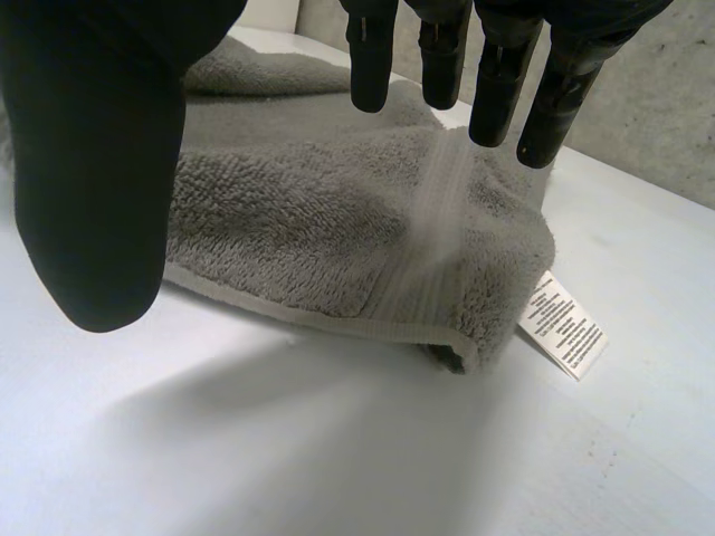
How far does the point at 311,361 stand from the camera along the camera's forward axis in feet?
0.532

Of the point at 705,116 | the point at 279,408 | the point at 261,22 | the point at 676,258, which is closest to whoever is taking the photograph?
the point at 279,408

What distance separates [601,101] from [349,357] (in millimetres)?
616

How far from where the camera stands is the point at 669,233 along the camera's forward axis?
414 mm

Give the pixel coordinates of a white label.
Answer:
[563, 323]

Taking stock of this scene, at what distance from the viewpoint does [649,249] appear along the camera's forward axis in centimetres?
35.9

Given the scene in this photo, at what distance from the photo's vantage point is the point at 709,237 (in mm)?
444

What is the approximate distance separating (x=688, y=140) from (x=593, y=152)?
11.0 cm

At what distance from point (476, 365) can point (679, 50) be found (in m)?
0.589

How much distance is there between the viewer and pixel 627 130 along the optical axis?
593mm

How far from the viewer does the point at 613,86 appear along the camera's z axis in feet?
1.941

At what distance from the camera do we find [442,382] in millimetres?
170

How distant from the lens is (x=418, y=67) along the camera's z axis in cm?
77.8

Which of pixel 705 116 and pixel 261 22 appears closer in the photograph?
pixel 705 116

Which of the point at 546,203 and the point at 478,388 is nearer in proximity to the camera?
the point at 478,388

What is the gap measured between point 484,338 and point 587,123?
57.6 cm

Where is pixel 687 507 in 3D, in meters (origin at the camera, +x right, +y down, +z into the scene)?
(0.115, 0.084, 0.151)

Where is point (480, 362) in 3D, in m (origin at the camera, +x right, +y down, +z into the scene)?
(0.052, 0.040, 0.179)
